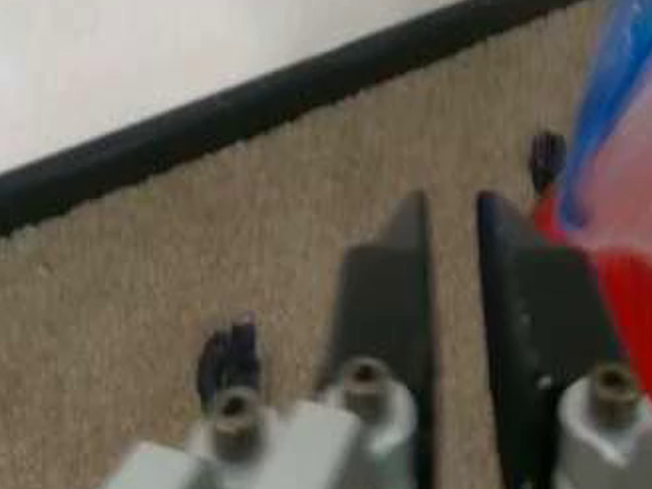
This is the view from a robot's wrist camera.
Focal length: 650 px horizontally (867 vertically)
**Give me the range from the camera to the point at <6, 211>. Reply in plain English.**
The point at <6, 211> has a depth from the camera of 470 millimetres.

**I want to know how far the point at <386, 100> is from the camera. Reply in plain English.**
The camera sees the point at <386, 100> at a depth of 552 millimetres.

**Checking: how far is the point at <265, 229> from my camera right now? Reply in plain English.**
In camera coordinates, the point at <265, 229> has a depth of 509 millimetres.

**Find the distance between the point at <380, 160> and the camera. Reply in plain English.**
The point at <380, 160> sits 537 millimetres from the camera.

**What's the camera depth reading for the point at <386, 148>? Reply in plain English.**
The z-distance from the camera to the point at <386, 148> is 540 millimetres.

